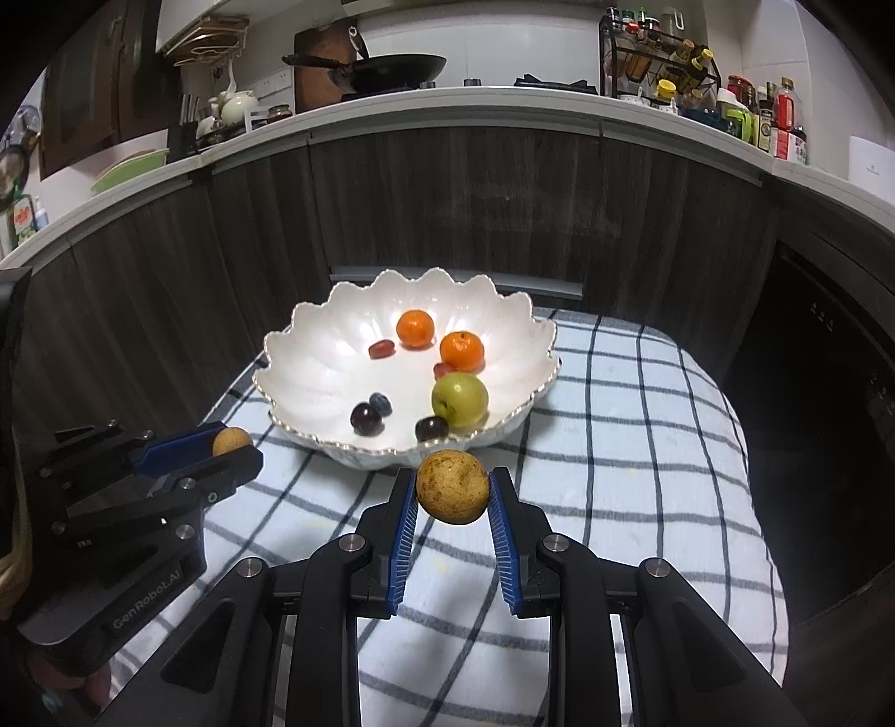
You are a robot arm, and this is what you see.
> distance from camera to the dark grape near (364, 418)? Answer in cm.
28.9 cm
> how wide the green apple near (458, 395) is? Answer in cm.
4.7 cm
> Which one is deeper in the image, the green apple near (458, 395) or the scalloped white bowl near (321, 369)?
The scalloped white bowl
